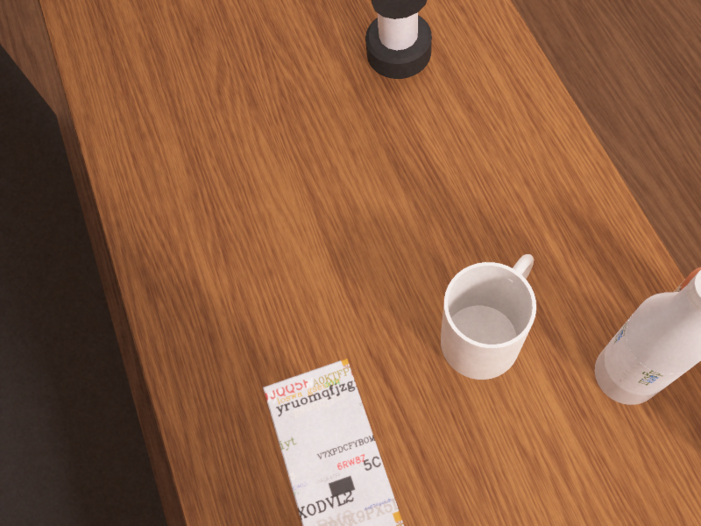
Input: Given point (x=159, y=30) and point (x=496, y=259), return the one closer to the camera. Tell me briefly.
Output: Closer: point (x=496, y=259)
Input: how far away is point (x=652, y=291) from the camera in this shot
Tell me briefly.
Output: About 730 millimetres.
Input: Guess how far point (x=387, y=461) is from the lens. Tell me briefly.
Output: 689 millimetres from the camera.
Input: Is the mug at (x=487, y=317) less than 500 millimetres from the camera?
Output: Nope
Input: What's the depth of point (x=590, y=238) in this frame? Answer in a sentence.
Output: It's roughly 757 millimetres from the lens.
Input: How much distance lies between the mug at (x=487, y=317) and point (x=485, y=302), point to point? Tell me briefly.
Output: About 17 millimetres, straight-line.
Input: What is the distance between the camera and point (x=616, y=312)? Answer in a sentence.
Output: It's roughly 725 millimetres from the lens.
